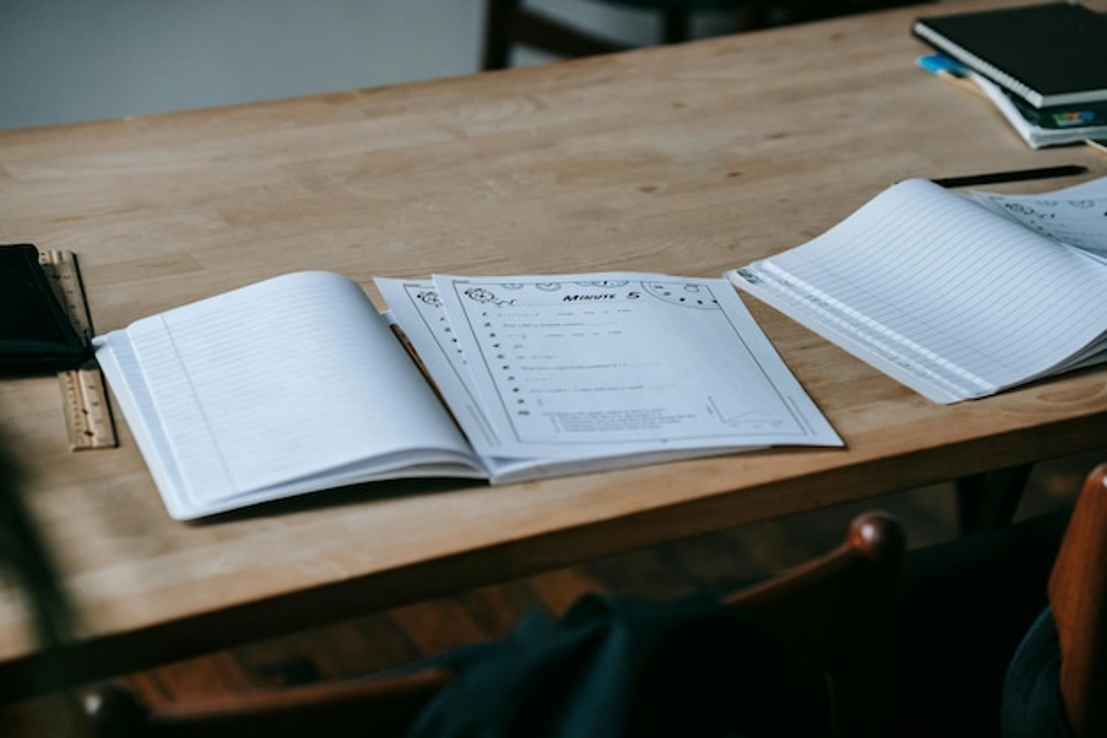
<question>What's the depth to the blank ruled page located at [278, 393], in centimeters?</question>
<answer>140cm</answer>
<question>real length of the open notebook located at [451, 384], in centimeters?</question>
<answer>43cm</answer>
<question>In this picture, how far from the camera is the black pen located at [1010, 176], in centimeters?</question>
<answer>181cm</answer>
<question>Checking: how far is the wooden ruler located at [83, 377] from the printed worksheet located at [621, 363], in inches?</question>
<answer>14in</answer>
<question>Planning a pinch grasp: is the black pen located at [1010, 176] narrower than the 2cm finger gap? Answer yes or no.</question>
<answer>yes</answer>
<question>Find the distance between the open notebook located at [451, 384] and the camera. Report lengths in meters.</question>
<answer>1.44m</answer>
